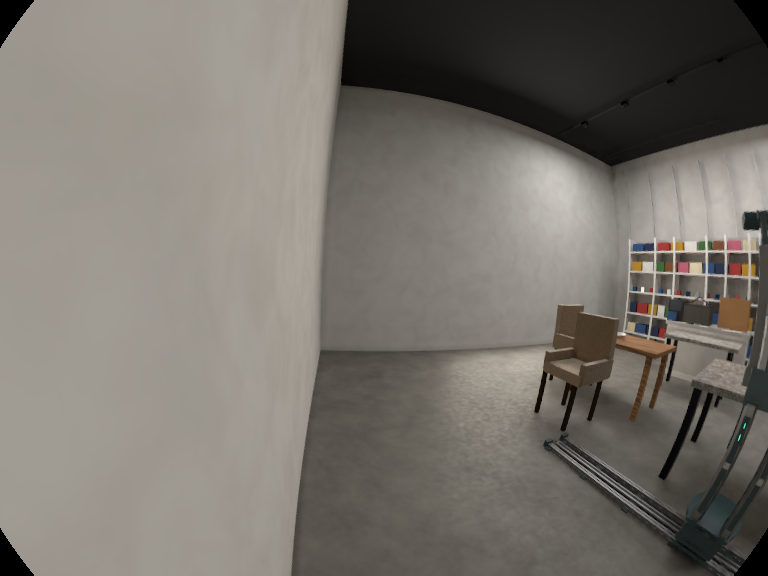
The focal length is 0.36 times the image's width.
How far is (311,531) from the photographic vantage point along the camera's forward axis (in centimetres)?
97.2

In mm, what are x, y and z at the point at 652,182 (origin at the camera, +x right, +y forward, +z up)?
(6671, 4048, 2621)

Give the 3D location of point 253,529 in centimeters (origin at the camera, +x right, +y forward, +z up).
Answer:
(-34.8, 46.5, -64.5)

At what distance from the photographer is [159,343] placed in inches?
10.38

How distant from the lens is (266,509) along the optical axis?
2.021 ft

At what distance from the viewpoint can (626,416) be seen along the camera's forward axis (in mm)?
1829

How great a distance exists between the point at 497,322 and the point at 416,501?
415.4 centimetres

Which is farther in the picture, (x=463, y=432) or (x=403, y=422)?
(x=403, y=422)

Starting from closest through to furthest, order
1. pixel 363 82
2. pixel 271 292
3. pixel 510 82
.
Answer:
1. pixel 271 292
2. pixel 510 82
3. pixel 363 82

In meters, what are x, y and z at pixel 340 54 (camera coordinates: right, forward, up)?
(-0.595, 2.740, 3.193)

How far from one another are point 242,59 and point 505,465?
240.6 cm

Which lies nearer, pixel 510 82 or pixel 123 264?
pixel 123 264

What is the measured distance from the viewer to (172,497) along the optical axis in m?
0.212

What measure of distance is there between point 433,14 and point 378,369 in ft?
16.227

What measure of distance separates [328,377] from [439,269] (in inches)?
101.32

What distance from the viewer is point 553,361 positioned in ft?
7.375

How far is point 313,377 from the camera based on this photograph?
2875 mm

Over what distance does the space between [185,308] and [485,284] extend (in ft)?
16.178

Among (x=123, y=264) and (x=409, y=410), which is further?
(x=409, y=410)

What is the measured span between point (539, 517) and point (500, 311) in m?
4.192

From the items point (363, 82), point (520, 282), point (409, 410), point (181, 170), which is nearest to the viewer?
point (181, 170)

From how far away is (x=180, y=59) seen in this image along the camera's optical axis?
190 mm

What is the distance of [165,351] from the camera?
0.277 m
